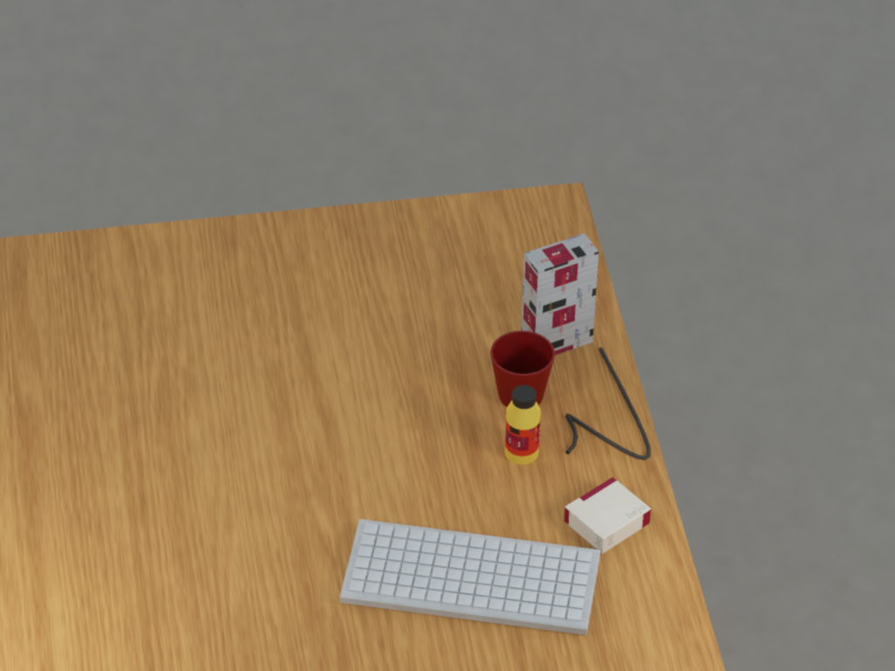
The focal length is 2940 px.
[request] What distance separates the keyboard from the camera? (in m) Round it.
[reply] about 3.6 m
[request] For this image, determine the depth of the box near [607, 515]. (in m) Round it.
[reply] about 3.6 m
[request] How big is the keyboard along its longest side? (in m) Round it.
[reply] about 0.3 m
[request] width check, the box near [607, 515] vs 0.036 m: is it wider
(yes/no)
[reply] yes
